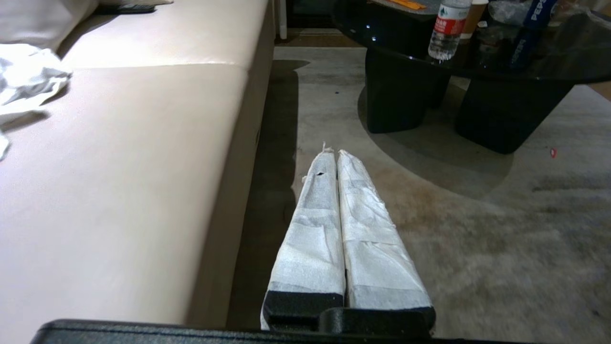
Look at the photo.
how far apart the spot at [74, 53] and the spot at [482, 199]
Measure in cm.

125 cm

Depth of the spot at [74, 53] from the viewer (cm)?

I'd say 80 cm.

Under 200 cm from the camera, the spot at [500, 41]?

yes

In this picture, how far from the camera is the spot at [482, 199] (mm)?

The depth is 976 mm.

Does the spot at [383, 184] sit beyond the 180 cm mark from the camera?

no

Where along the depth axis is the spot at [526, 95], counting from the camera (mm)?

Estimated at 1012 mm.

